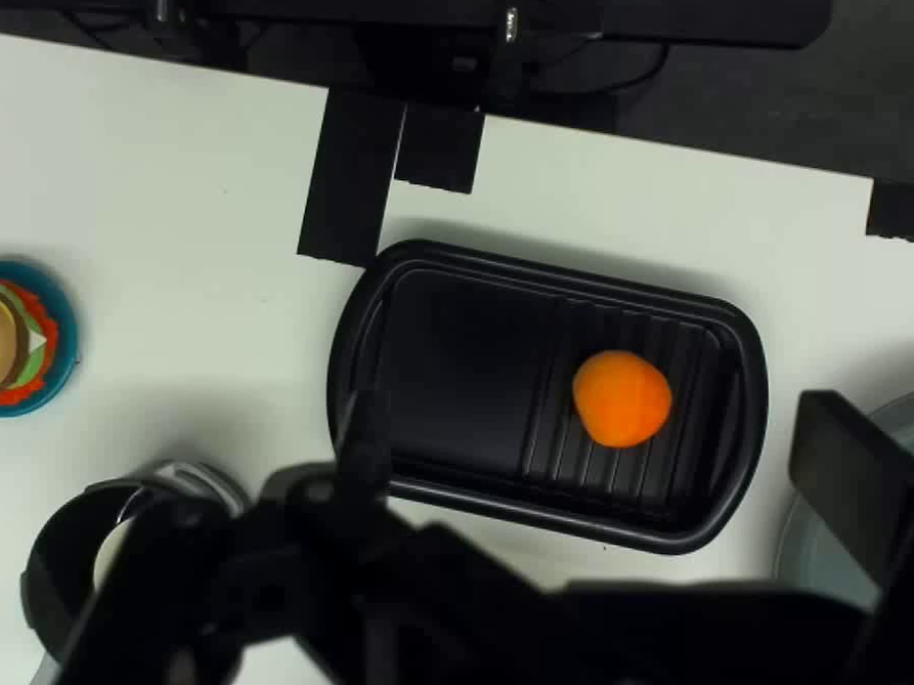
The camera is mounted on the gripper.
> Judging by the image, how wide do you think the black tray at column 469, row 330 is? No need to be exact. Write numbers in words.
one hundred fifty-seven millimetres
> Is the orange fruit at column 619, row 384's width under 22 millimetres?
no
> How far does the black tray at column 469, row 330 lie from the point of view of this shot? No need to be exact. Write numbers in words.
four hundred seventy-nine millimetres
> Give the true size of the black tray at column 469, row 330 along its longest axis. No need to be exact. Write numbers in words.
two hundred sixty-seven millimetres
